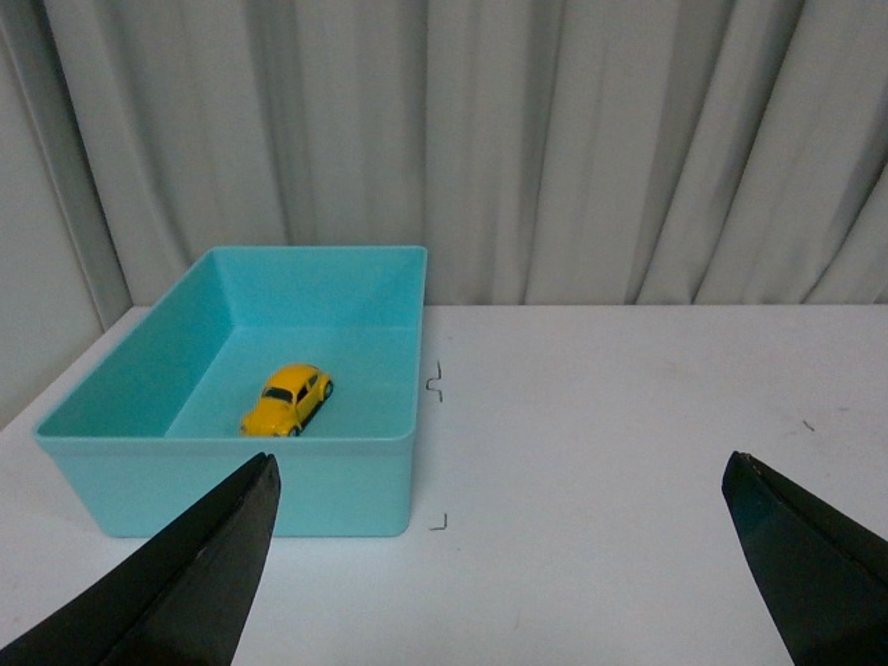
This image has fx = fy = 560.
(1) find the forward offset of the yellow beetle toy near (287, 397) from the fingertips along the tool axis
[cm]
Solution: Looks like 30 cm.
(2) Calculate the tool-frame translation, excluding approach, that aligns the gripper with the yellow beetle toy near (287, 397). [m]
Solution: Move 0.14 m to the left and 0.20 m down.
